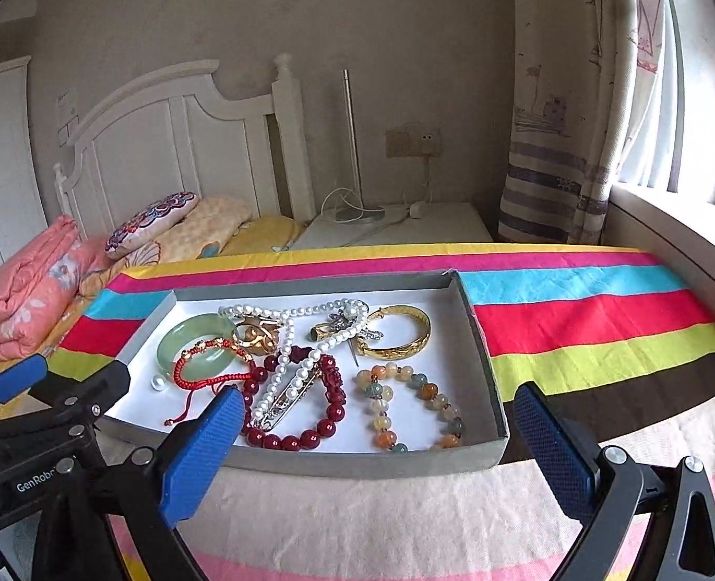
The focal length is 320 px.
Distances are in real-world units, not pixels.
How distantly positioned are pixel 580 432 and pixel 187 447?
10.8cm

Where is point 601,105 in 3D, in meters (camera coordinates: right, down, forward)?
(0.387, -0.308, 0.343)

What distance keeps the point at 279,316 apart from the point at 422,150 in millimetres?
858

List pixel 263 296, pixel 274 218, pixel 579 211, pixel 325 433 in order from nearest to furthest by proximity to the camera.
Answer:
pixel 325 433
pixel 263 296
pixel 579 211
pixel 274 218

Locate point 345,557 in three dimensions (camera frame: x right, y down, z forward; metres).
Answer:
(-0.009, 0.127, 0.115)

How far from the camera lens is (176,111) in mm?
924

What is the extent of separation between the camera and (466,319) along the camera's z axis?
0.225 metres

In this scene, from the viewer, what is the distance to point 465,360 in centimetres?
20.9

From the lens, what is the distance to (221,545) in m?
0.119

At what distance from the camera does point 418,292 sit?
0.281 m

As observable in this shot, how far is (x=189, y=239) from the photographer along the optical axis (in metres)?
0.827

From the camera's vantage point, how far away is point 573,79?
1.517ft

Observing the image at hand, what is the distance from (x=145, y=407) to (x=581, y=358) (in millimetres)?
344

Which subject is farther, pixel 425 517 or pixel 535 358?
pixel 535 358

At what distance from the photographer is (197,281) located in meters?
0.393

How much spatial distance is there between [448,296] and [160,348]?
25.6 cm

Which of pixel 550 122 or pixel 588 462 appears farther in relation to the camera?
pixel 550 122
